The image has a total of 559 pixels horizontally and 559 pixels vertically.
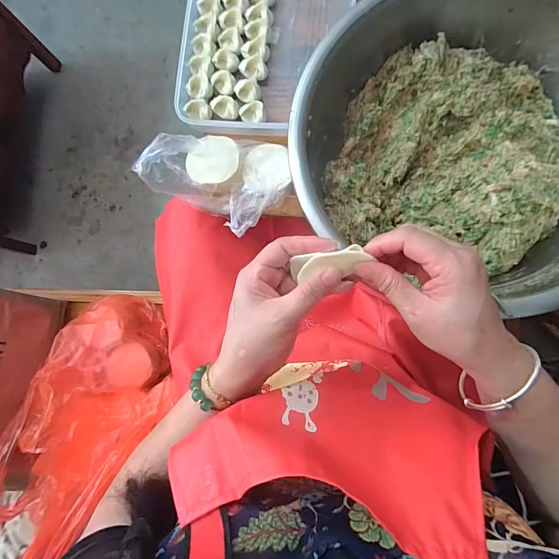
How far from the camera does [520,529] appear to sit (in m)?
0.21

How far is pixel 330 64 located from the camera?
1.267 feet

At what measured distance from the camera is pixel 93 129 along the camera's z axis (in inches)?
45.71

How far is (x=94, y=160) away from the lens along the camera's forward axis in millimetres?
1162

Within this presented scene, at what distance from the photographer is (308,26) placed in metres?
0.52

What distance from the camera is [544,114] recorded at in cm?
41.0

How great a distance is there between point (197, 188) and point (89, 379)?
357 millimetres

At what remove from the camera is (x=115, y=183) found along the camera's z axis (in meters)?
1.13

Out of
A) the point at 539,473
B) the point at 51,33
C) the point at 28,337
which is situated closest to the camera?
the point at 539,473

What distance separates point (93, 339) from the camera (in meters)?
0.53

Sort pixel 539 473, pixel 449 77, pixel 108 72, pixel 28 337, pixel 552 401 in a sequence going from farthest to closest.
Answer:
pixel 108 72 > pixel 28 337 > pixel 449 77 > pixel 539 473 > pixel 552 401

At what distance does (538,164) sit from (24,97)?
1424mm

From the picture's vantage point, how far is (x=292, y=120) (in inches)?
14.63

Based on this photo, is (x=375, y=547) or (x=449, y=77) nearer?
(x=375, y=547)

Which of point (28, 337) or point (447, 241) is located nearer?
point (447, 241)

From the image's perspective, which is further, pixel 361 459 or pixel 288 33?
pixel 288 33

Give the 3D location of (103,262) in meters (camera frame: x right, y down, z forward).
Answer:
(-0.596, -0.057, 1.121)

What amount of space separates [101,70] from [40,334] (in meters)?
1.01

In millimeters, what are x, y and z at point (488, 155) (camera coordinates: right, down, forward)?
(259, -154, 410)

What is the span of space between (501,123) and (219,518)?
0.49m

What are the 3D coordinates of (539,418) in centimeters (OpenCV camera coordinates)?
(19.8, 10.6, 25.2)

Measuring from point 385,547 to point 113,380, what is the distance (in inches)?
19.72

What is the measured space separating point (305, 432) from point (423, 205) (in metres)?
0.31
